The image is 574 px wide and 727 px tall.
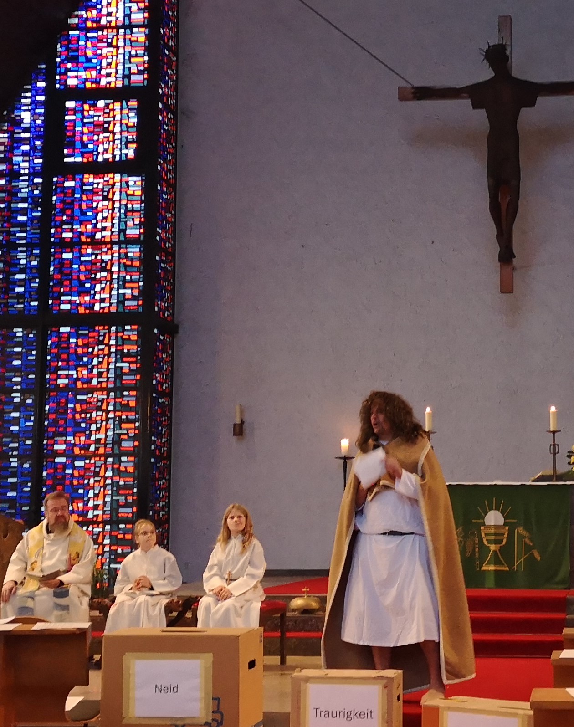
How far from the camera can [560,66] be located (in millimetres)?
10039

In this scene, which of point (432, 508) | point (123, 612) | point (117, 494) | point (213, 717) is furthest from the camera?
point (117, 494)

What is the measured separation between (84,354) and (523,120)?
499 cm

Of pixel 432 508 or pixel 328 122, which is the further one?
pixel 328 122

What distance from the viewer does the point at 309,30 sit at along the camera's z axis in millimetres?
10359

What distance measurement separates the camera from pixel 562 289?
387 inches

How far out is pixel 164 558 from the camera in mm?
6926

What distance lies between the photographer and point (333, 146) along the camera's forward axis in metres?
10.2

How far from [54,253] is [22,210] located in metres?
0.60

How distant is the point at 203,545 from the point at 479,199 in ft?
14.5

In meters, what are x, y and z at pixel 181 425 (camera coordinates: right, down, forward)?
(-1.07, 0.63, 10.12)

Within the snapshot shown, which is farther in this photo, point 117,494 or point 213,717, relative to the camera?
point 117,494

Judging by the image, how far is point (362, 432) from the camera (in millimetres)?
4840

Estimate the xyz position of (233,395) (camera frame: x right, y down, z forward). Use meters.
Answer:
(-0.54, 0.32, 10.10)

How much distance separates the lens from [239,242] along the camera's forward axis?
10.3m

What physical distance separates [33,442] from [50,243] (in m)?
1.99

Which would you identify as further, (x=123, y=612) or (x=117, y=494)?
(x=117, y=494)

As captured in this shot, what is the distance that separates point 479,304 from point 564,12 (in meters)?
3.08

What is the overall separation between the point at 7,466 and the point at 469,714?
7.00m

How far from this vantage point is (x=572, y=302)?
9.80m

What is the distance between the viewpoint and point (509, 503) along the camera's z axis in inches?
302

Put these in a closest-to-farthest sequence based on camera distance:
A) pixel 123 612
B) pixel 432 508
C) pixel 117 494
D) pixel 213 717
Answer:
pixel 213 717 < pixel 432 508 < pixel 123 612 < pixel 117 494

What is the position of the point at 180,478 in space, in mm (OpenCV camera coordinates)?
(-1070, 1157, 10055)
